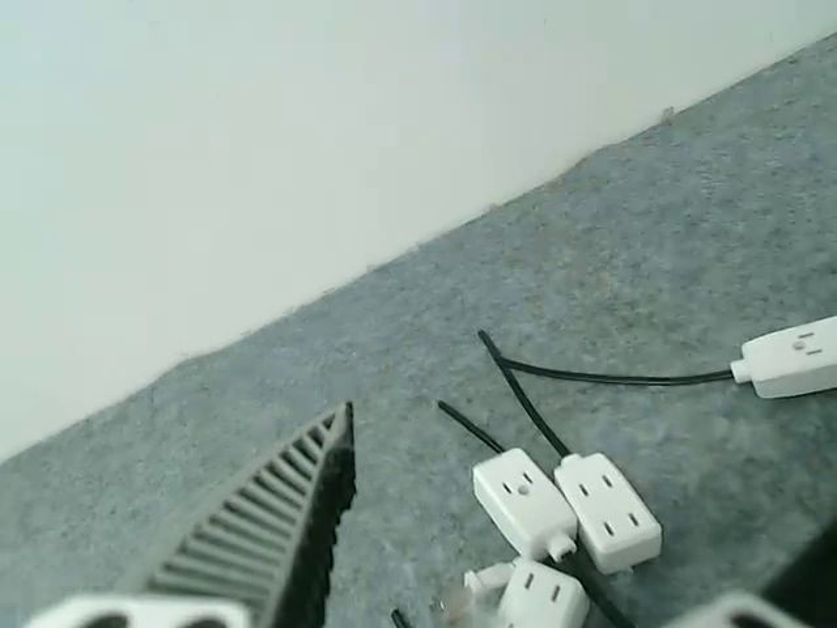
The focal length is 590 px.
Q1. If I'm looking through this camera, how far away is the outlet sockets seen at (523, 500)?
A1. 27.3 cm

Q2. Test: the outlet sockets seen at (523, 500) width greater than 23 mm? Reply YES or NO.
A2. YES

